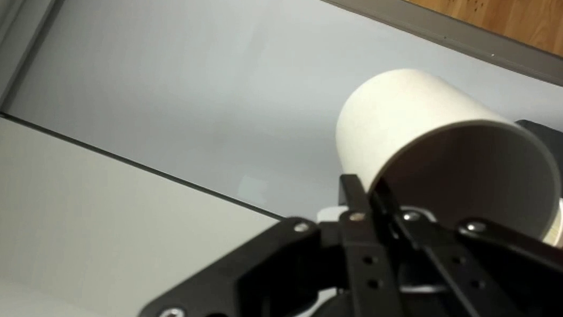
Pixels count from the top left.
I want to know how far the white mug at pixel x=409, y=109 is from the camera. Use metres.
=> 0.164
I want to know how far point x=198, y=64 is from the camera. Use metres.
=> 1.609
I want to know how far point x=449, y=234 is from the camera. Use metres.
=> 0.118
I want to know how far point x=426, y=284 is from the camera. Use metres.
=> 0.100
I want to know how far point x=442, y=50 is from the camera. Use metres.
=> 1.577
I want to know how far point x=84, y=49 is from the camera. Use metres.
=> 1.628
